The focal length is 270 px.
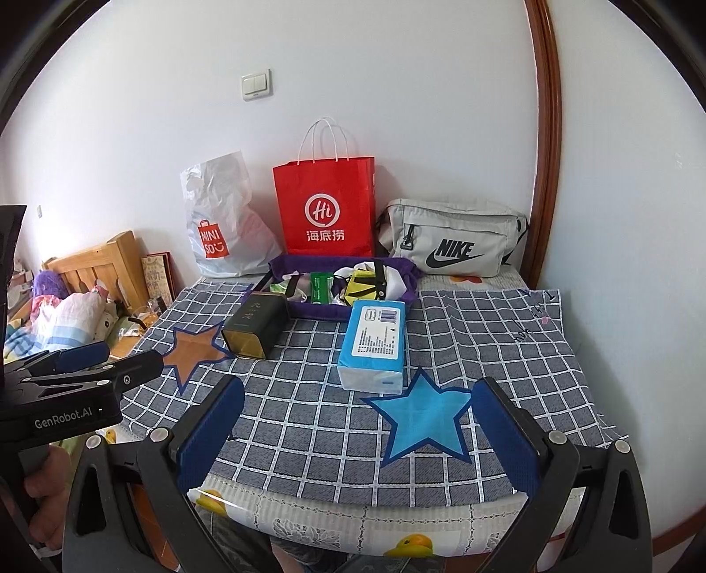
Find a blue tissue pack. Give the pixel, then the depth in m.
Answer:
(374, 340), 0.394 m

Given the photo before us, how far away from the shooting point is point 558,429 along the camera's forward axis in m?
0.28

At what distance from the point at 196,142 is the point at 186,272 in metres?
0.50

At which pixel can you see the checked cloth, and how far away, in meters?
(309, 419), 0.344 meters

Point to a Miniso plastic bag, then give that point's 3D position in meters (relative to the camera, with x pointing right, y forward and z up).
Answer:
(221,225), at (-0.324, 0.569, 0.177)

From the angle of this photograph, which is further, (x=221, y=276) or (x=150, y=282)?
(x=150, y=282)

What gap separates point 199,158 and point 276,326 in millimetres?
636

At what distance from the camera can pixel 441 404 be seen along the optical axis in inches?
13.72

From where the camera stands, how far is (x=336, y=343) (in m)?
0.47

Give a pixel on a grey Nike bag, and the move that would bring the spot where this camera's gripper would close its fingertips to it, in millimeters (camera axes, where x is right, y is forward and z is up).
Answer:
(455, 240), offset (227, 476, 177)

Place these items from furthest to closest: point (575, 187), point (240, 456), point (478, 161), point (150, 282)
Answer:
point (150, 282)
point (478, 161)
point (575, 187)
point (240, 456)

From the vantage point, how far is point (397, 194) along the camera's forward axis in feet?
2.30

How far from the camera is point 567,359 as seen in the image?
382 millimetres

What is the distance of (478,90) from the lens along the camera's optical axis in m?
0.51

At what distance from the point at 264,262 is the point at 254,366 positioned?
1.088 feet

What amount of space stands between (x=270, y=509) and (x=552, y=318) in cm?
66.6

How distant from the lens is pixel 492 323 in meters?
0.49

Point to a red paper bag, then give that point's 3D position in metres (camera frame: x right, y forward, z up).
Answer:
(327, 207), at (-0.074, 0.618, 0.219)

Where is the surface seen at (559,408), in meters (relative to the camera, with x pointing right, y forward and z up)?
(0.307, 0.306, -0.166)

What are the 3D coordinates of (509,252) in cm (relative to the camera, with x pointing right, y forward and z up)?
(40.5, 64.4, 12.7)

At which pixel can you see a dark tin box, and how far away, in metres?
(256,325), 0.422 metres

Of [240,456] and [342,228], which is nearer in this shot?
[240,456]

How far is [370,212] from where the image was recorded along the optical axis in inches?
24.98
